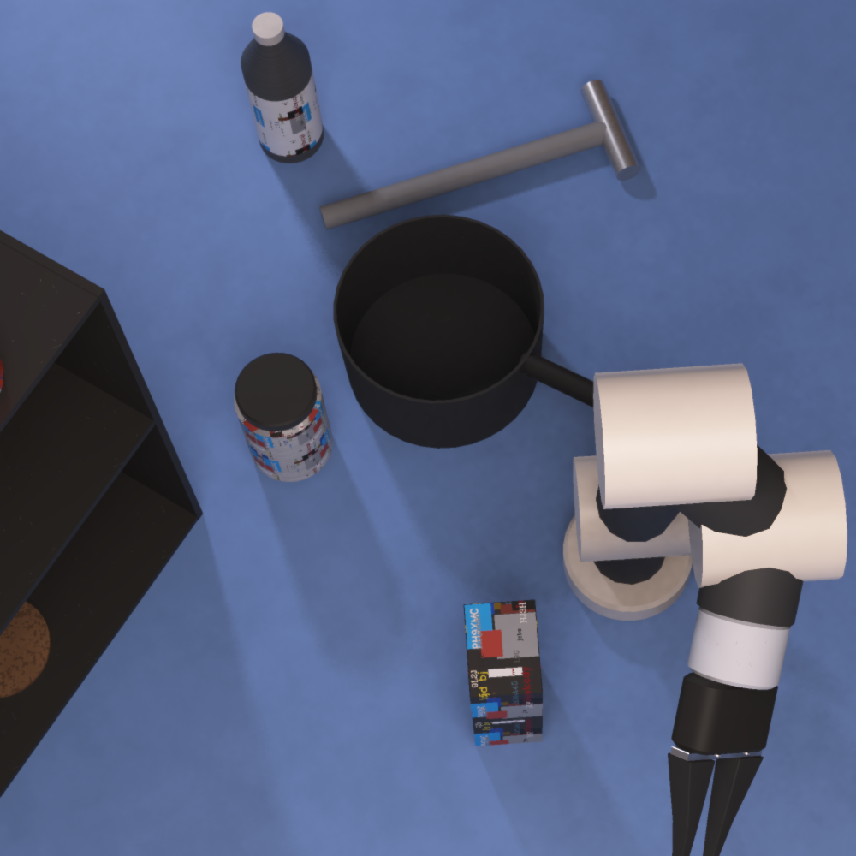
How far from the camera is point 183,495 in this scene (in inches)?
73.06

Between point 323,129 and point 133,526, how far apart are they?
476 millimetres

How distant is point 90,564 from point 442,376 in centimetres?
39.1

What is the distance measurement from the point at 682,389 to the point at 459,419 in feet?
1.885

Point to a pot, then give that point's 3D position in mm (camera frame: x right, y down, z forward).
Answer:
(445,331), at (18, -97, 1968)

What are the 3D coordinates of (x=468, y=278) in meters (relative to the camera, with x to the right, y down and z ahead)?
(0.041, -0.152, 1.991)

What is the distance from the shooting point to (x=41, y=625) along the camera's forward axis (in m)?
1.859

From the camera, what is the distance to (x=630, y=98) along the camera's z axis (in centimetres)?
207.0

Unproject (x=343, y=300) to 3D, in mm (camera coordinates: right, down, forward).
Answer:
(-82, -123, 1897)

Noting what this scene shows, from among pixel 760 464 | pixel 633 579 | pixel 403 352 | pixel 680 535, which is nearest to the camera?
pixel 760 464

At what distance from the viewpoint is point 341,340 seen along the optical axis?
74.21 inches

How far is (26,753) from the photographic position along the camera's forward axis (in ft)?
5.954

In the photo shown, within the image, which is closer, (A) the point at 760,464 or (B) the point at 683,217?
(A) the point at 760,464

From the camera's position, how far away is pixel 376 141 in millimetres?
2065

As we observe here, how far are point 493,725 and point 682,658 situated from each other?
0.674 ft

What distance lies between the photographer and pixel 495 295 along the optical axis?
1.982 meters

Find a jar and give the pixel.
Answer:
[283,417]

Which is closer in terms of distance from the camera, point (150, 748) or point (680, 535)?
point (680, 535)

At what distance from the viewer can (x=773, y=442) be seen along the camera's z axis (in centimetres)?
190.7
